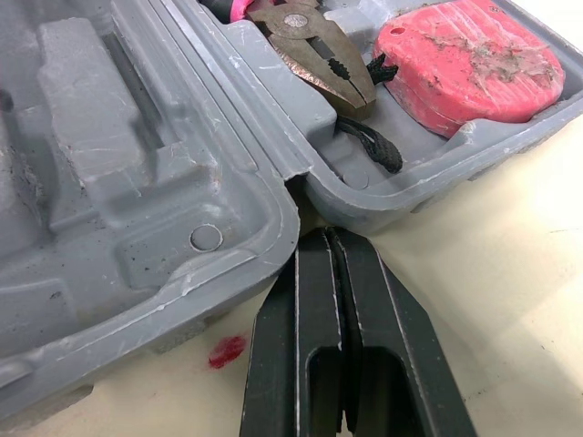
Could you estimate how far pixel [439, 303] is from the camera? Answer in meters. 0.100 meters
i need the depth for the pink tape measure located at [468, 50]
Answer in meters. 0.116 meters
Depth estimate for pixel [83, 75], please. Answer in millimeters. 99 millimeters
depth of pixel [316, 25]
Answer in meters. 0.122 meters
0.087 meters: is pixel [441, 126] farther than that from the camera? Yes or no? yes
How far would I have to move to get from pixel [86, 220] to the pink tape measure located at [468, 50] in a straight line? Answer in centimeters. 12.6 centimeters
